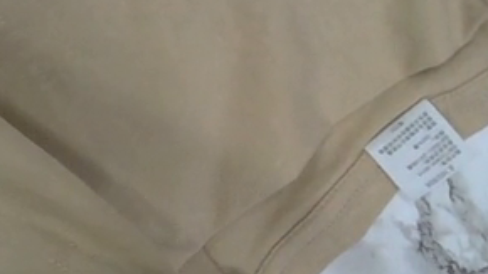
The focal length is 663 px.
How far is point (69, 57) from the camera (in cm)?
22.4
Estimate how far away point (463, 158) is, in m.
0.275
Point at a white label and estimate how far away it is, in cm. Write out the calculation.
Position in the image: (424, 146)
Opposite edges: (387, 175), (449, 124)
Span in the image = √((449 − 387)² + (175 − 124)²) = 80 px
Physical span ≈ 3.1 cm
Depth = focal length × physical span ÷ span in the image = 663 × 3.1 ÷ 80 = 25.7 cm
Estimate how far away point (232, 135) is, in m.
0.244
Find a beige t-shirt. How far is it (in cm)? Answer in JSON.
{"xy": [90, 57], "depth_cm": 22.5}
